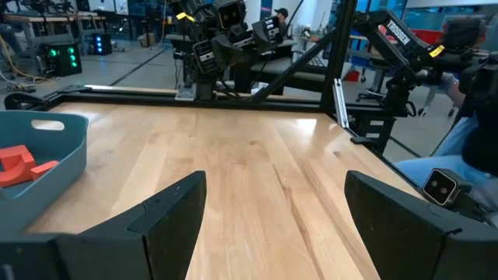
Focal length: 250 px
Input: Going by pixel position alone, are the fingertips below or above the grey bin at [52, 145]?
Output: below
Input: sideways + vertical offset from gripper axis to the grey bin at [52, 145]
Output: left 31.8 cm, down 8.0 cm
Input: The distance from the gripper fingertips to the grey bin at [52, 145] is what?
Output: 42.0 cm
